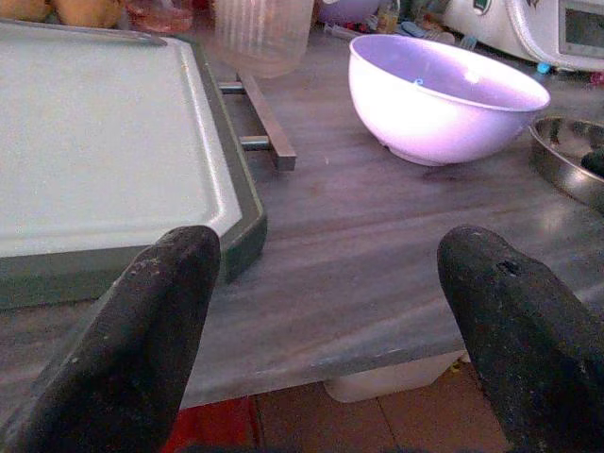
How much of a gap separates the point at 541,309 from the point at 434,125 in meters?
0.176

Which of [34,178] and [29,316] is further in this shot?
[34,178]

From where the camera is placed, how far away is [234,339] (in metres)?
0.147

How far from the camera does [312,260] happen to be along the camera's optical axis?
0.184 metres

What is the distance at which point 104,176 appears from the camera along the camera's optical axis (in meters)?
0.172

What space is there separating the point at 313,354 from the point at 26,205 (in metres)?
0.126

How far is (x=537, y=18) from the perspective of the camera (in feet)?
1.778

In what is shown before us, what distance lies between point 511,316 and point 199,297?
2.52 inches

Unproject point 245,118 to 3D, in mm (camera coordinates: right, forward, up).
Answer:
(-41, 266, 76)

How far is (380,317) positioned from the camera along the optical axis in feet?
0.547

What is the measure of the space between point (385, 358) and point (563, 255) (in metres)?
0.144

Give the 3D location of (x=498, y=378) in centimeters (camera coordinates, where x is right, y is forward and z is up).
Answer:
(3.7, 7.3, -2.9)

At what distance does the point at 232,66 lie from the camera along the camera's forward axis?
34.5 cm

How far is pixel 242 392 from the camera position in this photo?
0.138 meters

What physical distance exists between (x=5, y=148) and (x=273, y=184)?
0.420ft

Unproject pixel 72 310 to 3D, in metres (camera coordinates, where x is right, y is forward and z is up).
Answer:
(-0.085, 0.139, -0.030)

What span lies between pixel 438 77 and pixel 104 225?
0.898 feet

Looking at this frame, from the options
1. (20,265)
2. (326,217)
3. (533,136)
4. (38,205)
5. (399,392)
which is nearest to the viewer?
(20,265)

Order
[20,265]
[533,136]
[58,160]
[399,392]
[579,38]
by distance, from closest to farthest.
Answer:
[20,265] → [58,160] → [533,136] → [579,38] → [399,392]

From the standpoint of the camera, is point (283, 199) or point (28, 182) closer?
point (28, 182)

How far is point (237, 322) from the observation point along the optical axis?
0.152m

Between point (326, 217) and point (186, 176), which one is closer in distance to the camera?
point (186, 176)

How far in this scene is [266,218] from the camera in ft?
0.562
